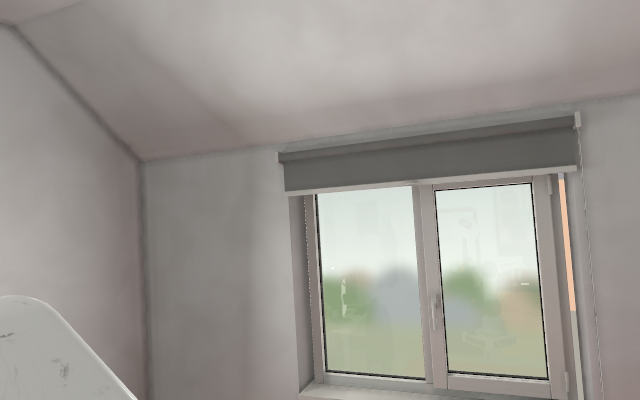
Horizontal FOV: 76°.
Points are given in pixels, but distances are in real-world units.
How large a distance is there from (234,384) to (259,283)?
1.825ft

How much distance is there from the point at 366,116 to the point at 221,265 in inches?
43.00

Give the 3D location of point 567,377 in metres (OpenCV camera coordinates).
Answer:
(1.012, 0.725, 1.672)

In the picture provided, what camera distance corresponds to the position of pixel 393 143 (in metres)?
1.807

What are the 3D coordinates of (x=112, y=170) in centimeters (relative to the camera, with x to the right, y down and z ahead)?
(-113.5, -16.1, 223.7)

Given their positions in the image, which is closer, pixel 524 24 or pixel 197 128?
pixel 524 24

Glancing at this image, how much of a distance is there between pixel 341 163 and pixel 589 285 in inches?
44.10

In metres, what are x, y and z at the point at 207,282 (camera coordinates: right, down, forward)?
(-0.611, 0.448, 2.222)

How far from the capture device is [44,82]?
1.918 metres

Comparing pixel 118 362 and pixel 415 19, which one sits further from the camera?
pixel 118 362

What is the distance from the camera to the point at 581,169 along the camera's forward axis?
61.52 inches

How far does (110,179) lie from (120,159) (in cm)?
13.8

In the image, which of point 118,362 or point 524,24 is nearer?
point 524,24

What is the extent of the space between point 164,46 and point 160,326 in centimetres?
151.8

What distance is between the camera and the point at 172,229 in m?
2.319

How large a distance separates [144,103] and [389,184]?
1.264 m

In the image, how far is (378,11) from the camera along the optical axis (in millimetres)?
1460

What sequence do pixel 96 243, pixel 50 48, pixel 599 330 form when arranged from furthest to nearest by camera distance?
pixel 96 243 > pixel 50 48 > pixel 599 330

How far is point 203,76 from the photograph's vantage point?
1829 millimetres

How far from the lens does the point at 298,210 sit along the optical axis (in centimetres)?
215.8

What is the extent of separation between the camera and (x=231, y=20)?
1589mm

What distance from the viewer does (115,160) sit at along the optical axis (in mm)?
2260

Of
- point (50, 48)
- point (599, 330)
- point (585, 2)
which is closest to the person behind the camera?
point (585, 2)
